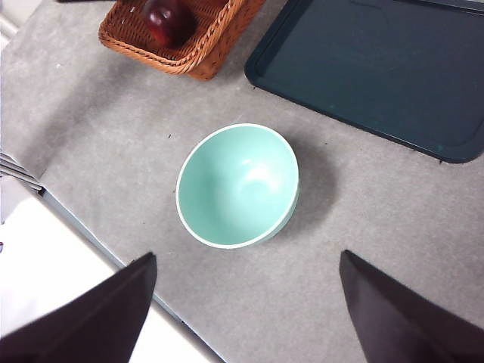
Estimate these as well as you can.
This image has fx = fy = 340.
**Question:** if the hand moves 9 in straight ahead, does it still fall short of the red apple at pixel x=170, y=20
**Answer:** Yes

**Question:** How far must I push the gripper forward so the fingertips line up with the teal bowl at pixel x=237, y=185? Give it in inches. Reply in plain English.
**Answer:** The along-axis distance from the fingertips to the teal bowl works out to 9.2 in.

**Question:** Along the gripper's own up/down axis, how far is the red apple at pixel x=170, y=20 from the gripper's pointing line? Give it in inches. Reply in plain English.
**Answer:** The end-effector-frame vertical offset from the gripper line to the red apple at pixel x=170, y=20 comes out to 4.1 in up.

**Question:** Looking down the gripper's axis, how far ahead of the tips is the black tray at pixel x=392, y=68? Give it in inches. Reply in plain English.
**Answer:** Looking down the gripper's axis, the fingertips are behind the black tray by 10.2 in.

**Question:** Sideways distance, fingertips to the black tray? Give it in inches. Reply in plain English.
**Answer:** The off-center distance of the black tray from the gripper centerline is 5.7 in right.

**Question:** Would you say the end effector should go up or down, in its camera view, to point directly at the black tray? Reply in plain English.
**Answer:** In the camera picture, the jaws need to travel toward the black tray by going up.

**Question:** need to line the fingers up with the red apple at pixel x=170, y=20, which way, left or right? Reply in plain English.
**Answer:** Measured against the claw, the red apple at pixel x=170, y=20 lies left.

